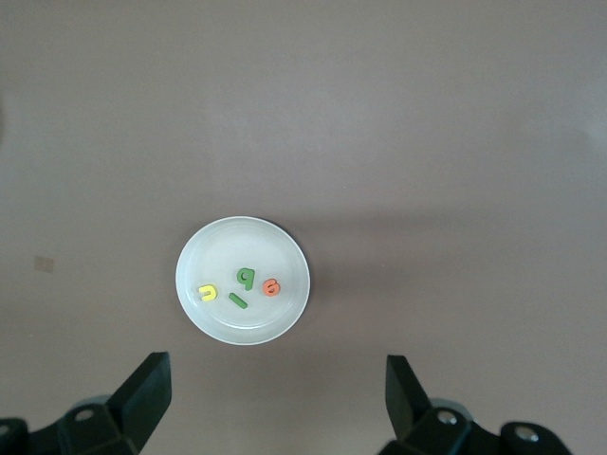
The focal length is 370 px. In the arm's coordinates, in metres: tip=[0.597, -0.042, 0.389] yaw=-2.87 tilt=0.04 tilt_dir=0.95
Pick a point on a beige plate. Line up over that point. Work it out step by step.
Beige plate: at (241, 328)
Where the gripper would land: (303, 232)
Error right in the image ≈ -0.100 m
Error up in the image ≈ -0.150 m
Image right, in the arm's axes = (cos(yaw), sin(yaw)) = (cos(-2.87), sin(-2.87)) = (-0.963, -0.268)
Image up, in the arm's axes = (-sin(yaw), cos(yaw)) = (0.268, -0.963)
Move = error right · image right + error up · image up = -0.100 · (-0.963, -0.268) + (-0.150) · (0.268, -0.963) = (0.056, 0.171) m
New position = tip + move = (0.597, -0.042) + (0.056, 0.171) = (0.653, 0.129) m
Length of the move = √(0.056² + 0.171²) = 0.180 m
Lined up before the move (within 0.02 m)? 0.180 ≥ 0.02, so no
